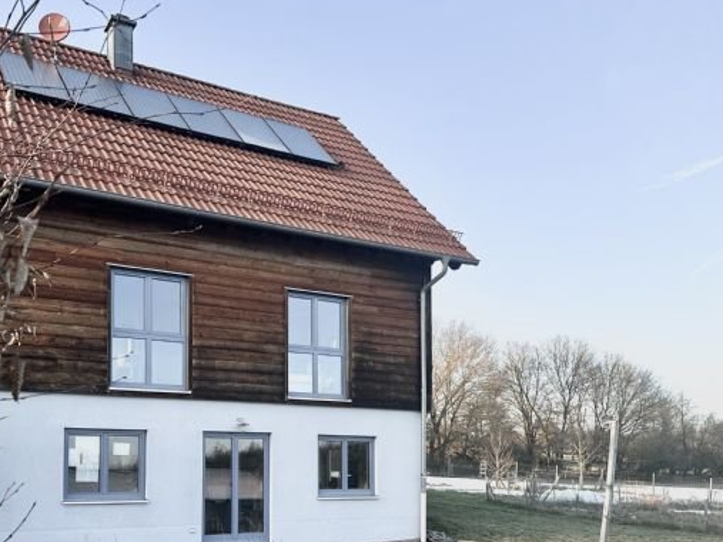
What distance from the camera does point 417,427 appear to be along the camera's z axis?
14.1m

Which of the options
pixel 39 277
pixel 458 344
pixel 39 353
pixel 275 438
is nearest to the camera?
pixel 39 277

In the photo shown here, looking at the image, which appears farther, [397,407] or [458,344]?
[458,344]

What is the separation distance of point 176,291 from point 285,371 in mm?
1976

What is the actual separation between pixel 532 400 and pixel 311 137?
44.1 m

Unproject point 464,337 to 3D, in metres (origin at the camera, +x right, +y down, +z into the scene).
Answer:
(6.37, 4.12, 55.27)

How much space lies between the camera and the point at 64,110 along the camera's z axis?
11.0 ft

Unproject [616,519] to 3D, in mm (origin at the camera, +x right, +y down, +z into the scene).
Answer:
(5651, 5509, 19621)

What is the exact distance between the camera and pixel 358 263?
1375cm

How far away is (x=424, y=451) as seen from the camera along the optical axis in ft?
46.0

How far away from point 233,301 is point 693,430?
50053mm

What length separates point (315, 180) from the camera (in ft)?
47.1

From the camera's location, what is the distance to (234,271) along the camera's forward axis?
12.5 metres

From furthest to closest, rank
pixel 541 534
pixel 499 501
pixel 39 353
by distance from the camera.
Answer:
1. pixel 499 501
2. pixel 541 534
3. pixel 39 353

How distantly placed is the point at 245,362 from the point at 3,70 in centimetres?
517

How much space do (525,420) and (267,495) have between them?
45.5 m

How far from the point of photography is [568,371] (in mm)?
58979

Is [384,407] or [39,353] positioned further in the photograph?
[384,407]

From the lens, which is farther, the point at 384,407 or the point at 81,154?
the point at 384,407

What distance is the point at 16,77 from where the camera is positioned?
1203cm

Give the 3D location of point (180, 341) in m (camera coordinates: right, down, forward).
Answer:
(-2.45, 0.96, 11.99)

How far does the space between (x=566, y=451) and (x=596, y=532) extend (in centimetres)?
3677

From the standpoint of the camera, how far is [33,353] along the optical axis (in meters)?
10.5
